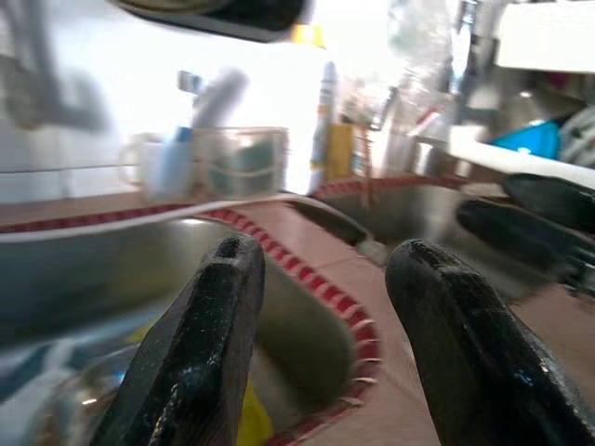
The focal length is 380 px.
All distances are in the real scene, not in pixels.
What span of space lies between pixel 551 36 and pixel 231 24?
1.654ft

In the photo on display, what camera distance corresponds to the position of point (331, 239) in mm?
429

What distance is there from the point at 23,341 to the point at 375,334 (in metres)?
0.37

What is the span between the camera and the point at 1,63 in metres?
0.33

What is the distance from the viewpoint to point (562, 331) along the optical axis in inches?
12.14

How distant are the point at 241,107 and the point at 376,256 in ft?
1.10

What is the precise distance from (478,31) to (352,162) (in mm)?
274

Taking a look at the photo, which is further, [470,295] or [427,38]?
[427,38]

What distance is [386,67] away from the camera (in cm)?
57.9

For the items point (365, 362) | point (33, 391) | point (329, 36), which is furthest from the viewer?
point (329, 36)

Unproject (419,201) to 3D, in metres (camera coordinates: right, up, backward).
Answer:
(0.232, 0.039, -0.733)

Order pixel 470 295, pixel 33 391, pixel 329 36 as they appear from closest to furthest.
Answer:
1. pixel 470 295
2. pixel 33 391
3. pixel 329 36

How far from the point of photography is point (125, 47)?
43.6cm

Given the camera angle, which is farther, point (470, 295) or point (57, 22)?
point (57, 22)

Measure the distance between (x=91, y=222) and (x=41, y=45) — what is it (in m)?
0.19

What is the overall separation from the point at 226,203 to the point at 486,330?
0.43 metres

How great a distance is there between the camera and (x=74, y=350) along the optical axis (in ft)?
1.17

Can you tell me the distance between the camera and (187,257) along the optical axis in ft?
1.55

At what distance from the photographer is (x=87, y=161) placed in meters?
0.46

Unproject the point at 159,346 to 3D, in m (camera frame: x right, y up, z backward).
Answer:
(-0.023, -0.021, -0.062)

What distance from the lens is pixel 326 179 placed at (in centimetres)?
63.4

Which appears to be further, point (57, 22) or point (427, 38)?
point (427, 38)

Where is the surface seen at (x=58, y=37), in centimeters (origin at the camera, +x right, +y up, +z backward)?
(-25.7, 19.4, -39.8)
